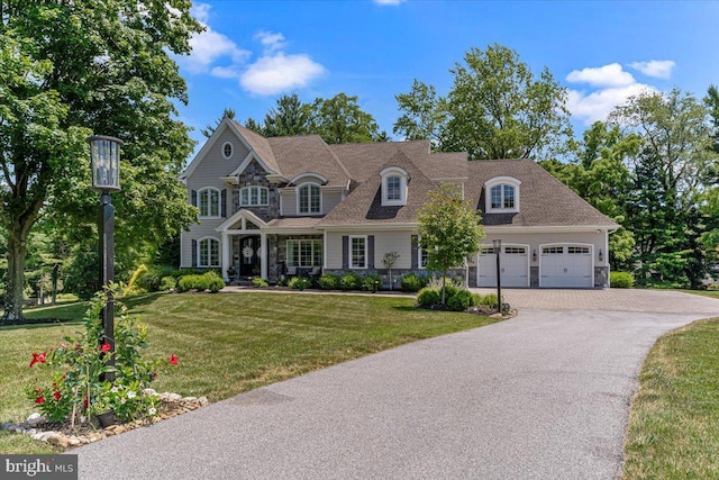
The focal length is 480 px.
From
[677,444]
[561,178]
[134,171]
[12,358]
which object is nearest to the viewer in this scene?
[677,444]

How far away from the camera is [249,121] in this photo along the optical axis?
48.2m

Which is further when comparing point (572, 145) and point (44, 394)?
point (572, 145)

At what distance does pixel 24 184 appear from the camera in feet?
48.8

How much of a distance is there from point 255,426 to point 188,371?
2790 millimetres

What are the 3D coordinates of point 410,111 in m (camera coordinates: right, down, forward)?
(4.32, -10.83, 40.53)

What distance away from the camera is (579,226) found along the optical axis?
22812 mm

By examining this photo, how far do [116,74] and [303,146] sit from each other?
14.5m

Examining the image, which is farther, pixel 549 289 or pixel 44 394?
pixel 549 289

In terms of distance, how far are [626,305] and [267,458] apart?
1643 centimetres

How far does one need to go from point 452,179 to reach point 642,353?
707 inches

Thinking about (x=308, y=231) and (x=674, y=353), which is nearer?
(x=674, y=353)

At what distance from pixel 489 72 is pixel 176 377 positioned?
36.2 metres

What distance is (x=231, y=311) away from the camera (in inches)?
611

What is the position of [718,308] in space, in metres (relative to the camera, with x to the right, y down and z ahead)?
(12.31, 2.35, 16.44)

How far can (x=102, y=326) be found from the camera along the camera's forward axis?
5.17 m

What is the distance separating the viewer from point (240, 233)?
81.8 ft

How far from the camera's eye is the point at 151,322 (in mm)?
13461

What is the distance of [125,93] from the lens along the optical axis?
48.3ft

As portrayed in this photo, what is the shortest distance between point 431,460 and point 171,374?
4414mm

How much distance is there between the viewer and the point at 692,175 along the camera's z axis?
30.6 m

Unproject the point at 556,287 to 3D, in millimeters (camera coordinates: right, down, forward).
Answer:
(9731, 2329, 23656)

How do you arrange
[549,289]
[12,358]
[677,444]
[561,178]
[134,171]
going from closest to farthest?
[677,444], [12,358], [134,171], [549,289], [561,178]
